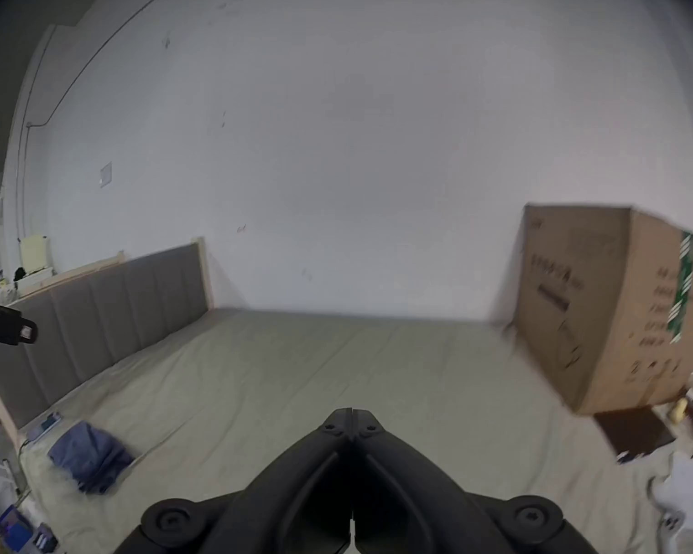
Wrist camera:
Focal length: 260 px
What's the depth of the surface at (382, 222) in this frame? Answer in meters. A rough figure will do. 1.03 m.
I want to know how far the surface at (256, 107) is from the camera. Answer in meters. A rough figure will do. 1.02 m.
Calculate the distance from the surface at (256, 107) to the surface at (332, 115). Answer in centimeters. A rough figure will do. 38 cm.
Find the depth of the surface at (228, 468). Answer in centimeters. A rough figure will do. 36 cm.
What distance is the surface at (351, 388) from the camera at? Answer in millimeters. 618 mm.
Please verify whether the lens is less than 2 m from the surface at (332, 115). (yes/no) Yes.
